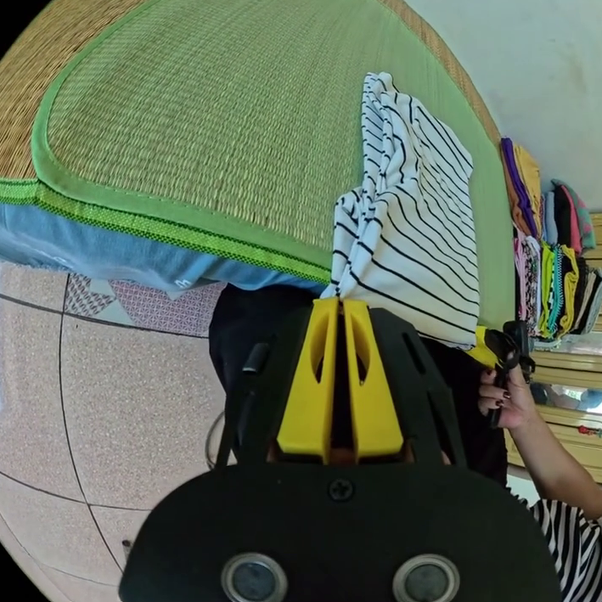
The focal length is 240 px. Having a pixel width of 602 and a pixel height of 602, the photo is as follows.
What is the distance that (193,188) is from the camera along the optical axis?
0.107 m

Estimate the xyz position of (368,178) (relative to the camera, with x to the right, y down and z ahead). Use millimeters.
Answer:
(47, -90, 158)

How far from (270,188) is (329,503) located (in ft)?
0.461

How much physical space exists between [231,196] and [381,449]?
0.127 meters

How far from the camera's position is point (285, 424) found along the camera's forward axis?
67mm

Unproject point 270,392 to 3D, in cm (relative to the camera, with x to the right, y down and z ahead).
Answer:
(-1.1, 3.0, 7.7)

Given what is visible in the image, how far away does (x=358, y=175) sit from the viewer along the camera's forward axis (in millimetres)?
163

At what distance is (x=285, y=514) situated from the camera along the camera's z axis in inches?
1.63

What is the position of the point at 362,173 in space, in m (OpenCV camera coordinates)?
(0.045, -0.098, 0.165)

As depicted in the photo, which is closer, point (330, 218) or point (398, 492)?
point (398, 492)

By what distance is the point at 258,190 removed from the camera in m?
0.124

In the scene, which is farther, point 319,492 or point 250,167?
point 250,167

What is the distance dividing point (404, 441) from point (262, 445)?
42 mm

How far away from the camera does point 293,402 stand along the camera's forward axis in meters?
0.074

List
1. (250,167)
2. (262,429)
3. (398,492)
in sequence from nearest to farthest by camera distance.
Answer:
(398,492)
(262,429)
(250,167)

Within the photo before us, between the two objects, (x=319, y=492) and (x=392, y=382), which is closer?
(x=319, y=492)

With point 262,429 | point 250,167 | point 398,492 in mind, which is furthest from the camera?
point 250,167

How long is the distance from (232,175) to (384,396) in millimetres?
126

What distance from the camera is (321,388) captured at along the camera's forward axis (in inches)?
3.03

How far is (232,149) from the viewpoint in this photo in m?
0.117

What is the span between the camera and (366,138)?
0.534ft

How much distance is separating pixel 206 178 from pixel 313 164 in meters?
0.070
